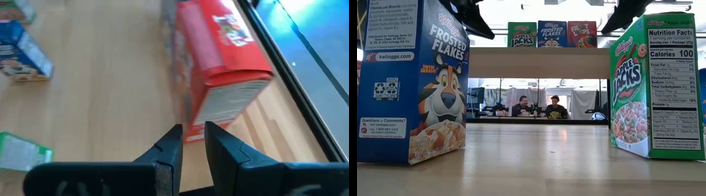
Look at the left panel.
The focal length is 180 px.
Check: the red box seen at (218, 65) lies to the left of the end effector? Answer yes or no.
no

